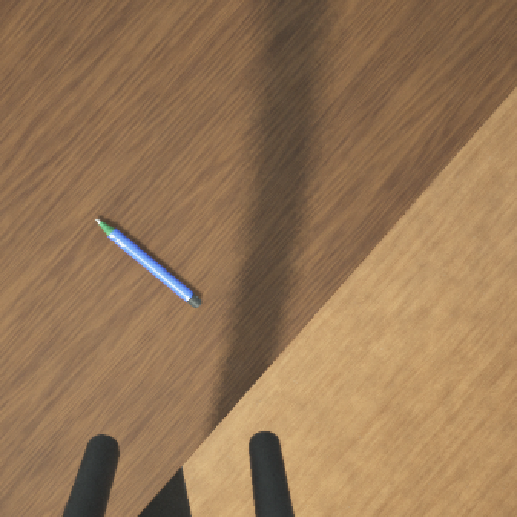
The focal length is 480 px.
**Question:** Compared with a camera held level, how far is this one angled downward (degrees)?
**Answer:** 71°

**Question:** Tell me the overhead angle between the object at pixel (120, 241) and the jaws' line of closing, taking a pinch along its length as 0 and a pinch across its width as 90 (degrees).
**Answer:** 43°

